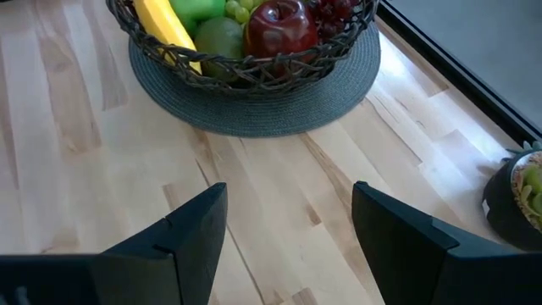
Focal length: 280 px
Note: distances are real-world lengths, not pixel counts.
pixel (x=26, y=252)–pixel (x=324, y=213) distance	291 mm
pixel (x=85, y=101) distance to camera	354 mm
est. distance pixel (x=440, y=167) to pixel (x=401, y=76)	145 mm
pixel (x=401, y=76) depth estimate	392 mm
